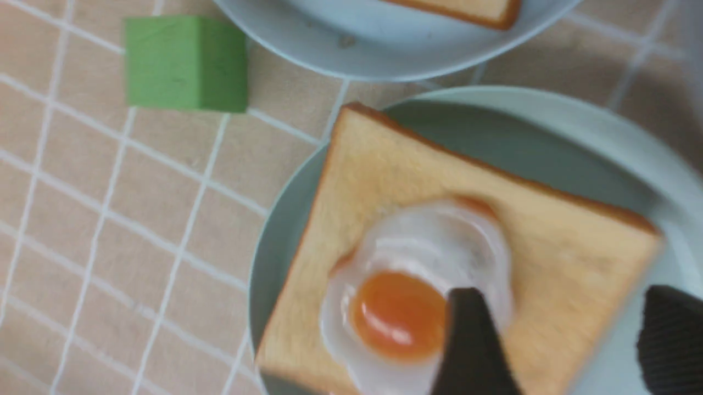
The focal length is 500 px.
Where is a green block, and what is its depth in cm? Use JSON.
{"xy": [187, 50], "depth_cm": 18.1}
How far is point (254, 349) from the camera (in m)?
0.211
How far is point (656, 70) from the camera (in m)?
0.165
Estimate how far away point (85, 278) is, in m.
0.262
